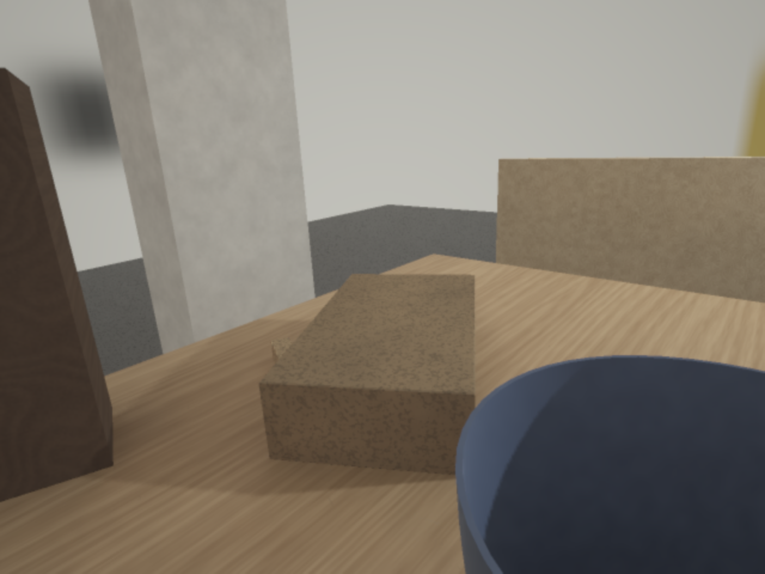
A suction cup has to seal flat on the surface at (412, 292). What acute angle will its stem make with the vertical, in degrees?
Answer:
Roughly 0°
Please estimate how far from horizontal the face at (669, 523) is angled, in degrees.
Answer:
Roughly 79°
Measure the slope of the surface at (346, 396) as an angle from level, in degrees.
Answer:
Roughly 90°
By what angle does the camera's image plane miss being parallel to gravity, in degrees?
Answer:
Roughly 18°
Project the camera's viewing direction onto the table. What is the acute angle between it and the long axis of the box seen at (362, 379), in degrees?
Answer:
Roughly 11°
